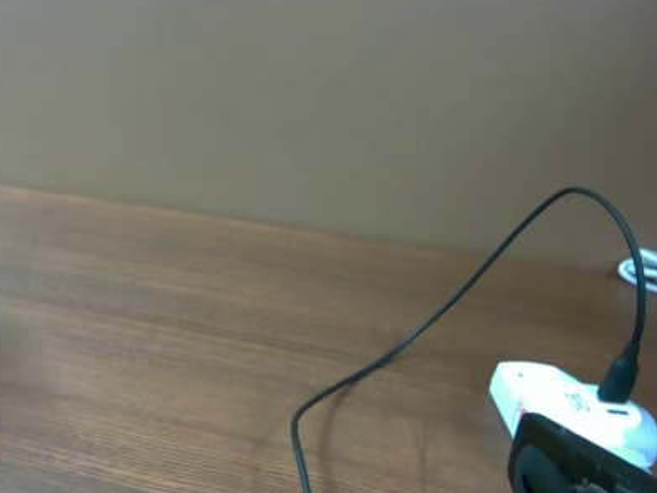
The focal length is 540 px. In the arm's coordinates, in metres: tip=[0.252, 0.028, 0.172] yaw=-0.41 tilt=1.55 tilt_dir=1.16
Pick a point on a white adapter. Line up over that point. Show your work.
White adapter: at (532, 388)
Spot straight below the gripper: below the image
Offset right in the image: about 0.194 m
Offset up in the image: about 0.204 m
Image right, in the arm's axes = (cos(yaw), sin(yaw)) = (cos(-0.41), sin(-0.41)) = (0.917, -0.399)
Image up, in the arm's axes = (-sin(yaw), cos(yaw)) = (0.399, 0.917)
Move = offset right * image right + offset up * image up = 0.194 * (0.917, -0.399) + 0.204 * (0.399, 0.917) = (0.259, 0.110) m
Goal = tip + move = (0.252, 0.028) + (0.259, 0.110) = (0.511, 0.138) m
Length of the move = sqrt(0.259^2 + 0.110^2) = 0.281 m
Already lined up (within 0.02 m)? 0.281 >= 0.02, so no
